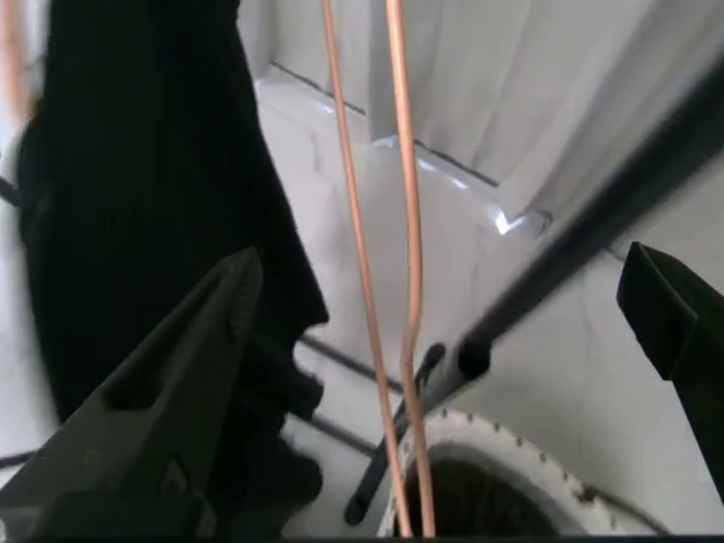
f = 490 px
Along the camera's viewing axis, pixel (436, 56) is 40.2 inches out.
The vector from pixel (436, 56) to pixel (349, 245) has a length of 18.2 inches.
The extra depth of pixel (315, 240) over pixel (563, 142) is 10.1 inches.
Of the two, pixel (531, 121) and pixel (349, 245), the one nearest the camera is pixel (531, 121).
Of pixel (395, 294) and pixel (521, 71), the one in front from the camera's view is pixel (521, 71).
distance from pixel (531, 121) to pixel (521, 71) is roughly 5.1 inches
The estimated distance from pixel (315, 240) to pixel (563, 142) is 23.3 inches.
